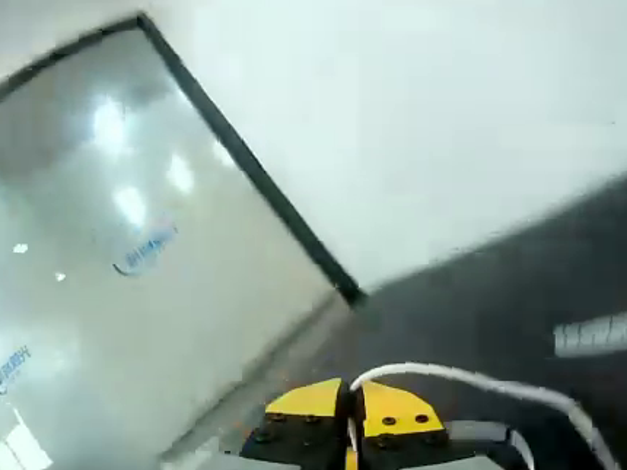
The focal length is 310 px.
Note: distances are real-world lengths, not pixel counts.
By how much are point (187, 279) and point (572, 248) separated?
0.905m

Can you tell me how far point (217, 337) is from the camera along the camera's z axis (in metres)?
0.829

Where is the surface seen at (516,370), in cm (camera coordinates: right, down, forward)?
(19.9, 13.7, 23.7)

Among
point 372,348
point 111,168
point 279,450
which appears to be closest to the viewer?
point 279,450

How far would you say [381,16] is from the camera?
0.450 m

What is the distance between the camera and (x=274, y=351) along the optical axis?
2.876ft

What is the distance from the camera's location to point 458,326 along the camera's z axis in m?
0.400

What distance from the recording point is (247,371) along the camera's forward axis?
82.6cm

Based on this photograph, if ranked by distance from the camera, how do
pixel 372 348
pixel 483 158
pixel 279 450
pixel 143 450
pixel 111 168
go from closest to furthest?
1. pixel 279 450
2. pixel 483 158
3. pixel 372 348
4. pixel 143 450
5. pixel 111 168

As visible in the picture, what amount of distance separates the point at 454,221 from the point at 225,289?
655 millimetres

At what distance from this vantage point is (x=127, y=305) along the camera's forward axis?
2.463 feet

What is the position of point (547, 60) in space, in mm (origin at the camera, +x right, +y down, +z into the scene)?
(335, -266, 302)

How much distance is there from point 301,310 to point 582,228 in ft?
2.634

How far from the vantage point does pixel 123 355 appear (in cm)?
70.2

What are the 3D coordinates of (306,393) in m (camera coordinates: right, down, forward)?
(-0.004, 0.056, 0.099)

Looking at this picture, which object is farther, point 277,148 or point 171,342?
point 277,148

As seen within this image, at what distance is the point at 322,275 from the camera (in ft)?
3.337

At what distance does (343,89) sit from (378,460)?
0.670 meters

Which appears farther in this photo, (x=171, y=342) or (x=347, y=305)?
(x=347, y=305)

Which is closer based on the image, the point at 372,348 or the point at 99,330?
the point at 372,348

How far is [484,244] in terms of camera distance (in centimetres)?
56.9

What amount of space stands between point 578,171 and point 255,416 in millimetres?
872

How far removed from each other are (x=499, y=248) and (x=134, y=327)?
3.020 feet
